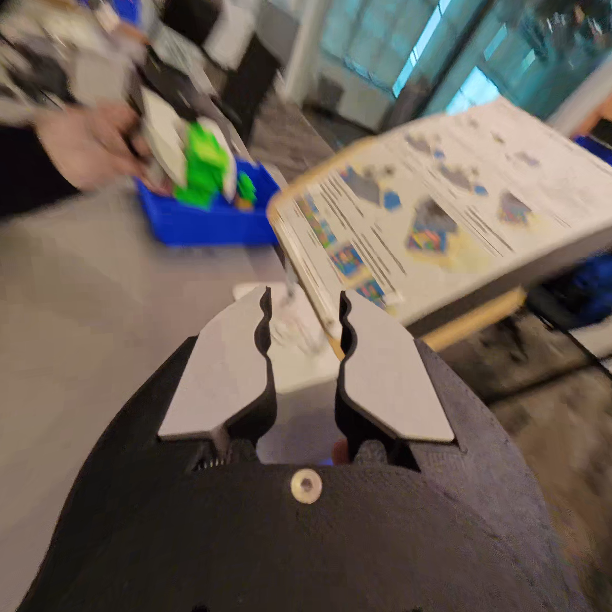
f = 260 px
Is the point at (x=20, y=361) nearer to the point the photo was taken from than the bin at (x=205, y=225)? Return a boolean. true
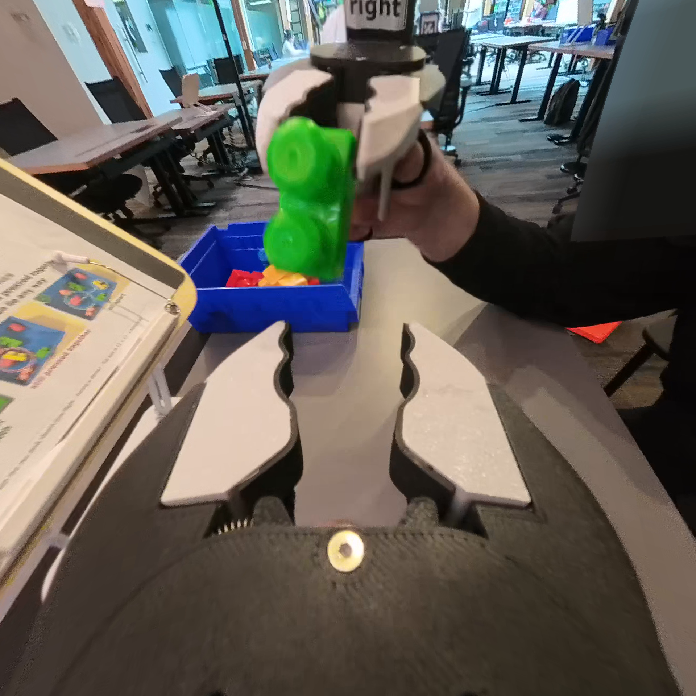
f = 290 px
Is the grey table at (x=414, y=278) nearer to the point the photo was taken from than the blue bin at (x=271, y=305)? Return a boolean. false
